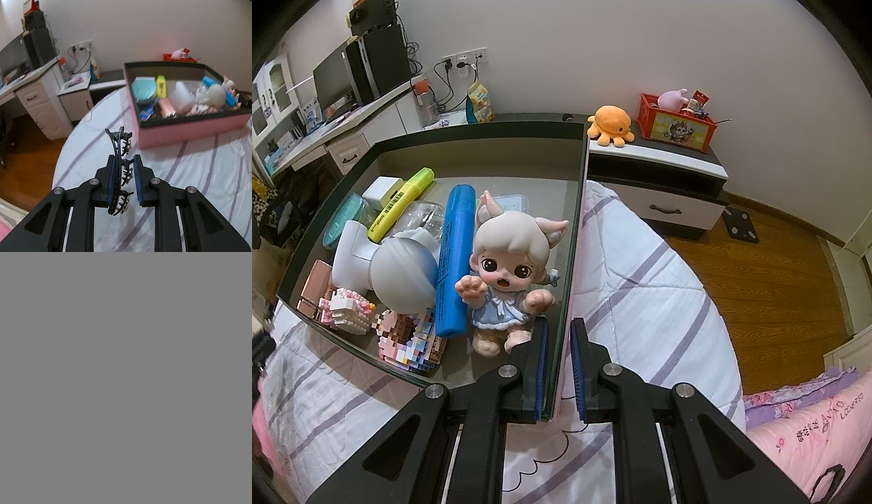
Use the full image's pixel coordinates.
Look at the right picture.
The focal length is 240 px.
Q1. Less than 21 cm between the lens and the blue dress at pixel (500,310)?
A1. yes

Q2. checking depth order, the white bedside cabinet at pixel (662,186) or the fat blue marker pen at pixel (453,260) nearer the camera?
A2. the fat blue marker pen

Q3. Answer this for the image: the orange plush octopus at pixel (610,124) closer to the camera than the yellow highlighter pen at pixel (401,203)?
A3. no

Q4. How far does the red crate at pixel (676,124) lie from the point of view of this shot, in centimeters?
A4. 77.1 cm

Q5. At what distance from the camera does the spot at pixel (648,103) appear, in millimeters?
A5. 775 mm

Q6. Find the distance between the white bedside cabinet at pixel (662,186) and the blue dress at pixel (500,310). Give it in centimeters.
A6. 94.1 cm

